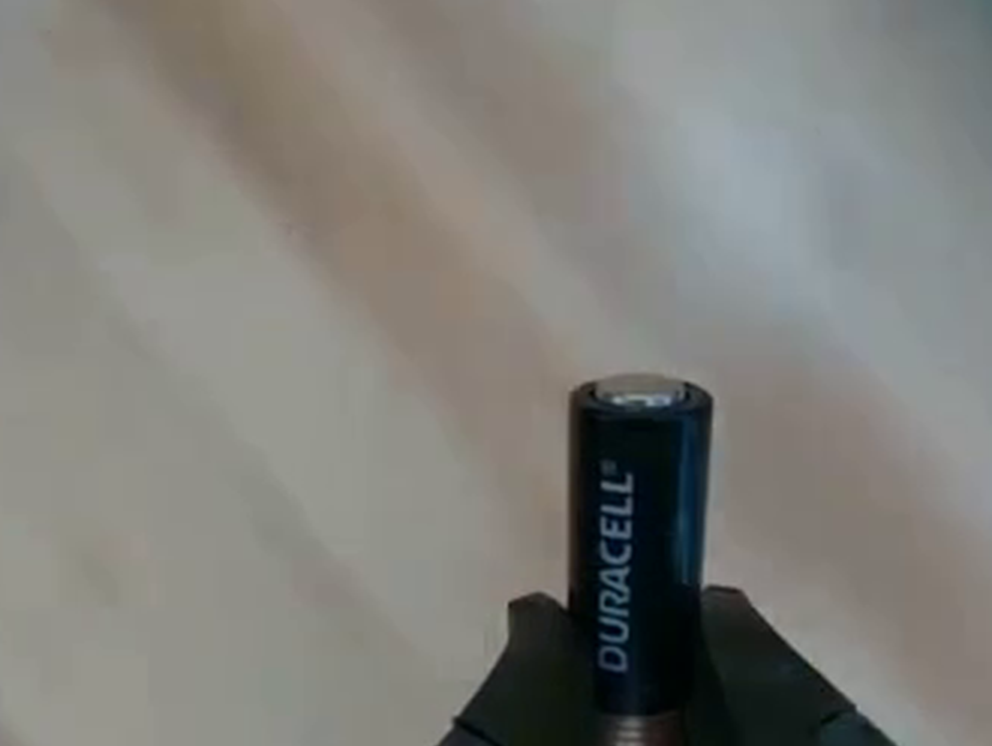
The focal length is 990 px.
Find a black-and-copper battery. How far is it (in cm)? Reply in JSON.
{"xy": [641, 413], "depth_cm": 9.1}
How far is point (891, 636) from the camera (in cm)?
22.4
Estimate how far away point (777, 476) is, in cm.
22.6
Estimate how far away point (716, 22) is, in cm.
22.6
